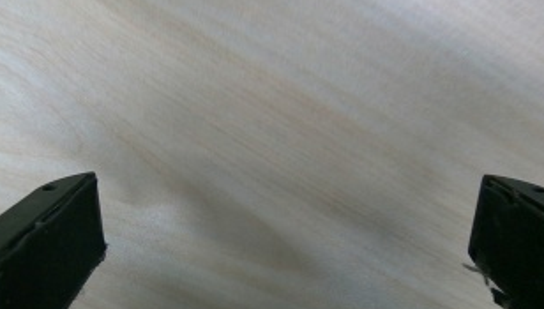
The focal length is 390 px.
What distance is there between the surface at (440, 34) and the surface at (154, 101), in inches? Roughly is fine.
3 inches

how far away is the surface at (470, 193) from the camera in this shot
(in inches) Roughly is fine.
5 inches

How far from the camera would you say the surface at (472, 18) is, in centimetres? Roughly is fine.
11 centimetres

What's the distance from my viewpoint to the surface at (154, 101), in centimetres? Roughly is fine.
11 centimetres

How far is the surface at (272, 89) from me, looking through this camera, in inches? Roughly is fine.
4 inches

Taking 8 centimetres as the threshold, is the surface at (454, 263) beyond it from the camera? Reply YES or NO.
YES

